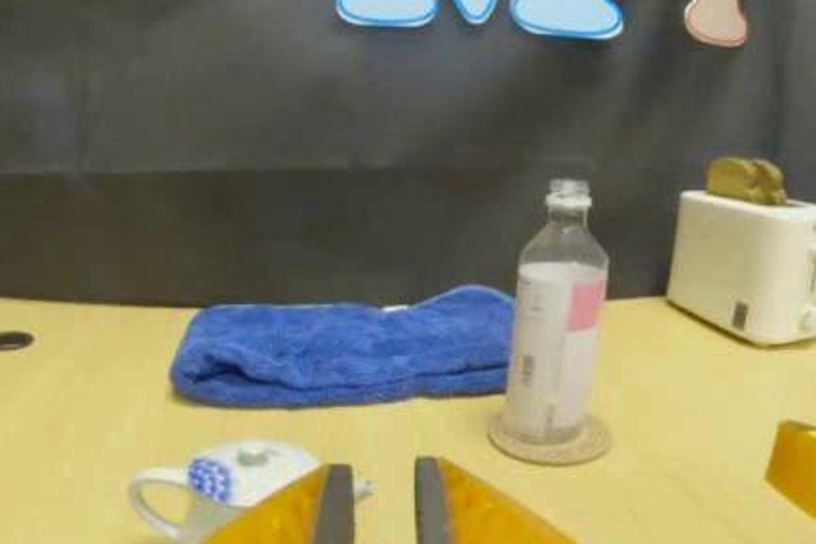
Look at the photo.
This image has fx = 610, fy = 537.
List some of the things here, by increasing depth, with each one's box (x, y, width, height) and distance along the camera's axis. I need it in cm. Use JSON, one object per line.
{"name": "clear plastic bottle", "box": [500, 179, 109, 266], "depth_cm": 38.9}
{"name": "blue towel", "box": [171, 285, 343, 122], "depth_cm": 55.0}

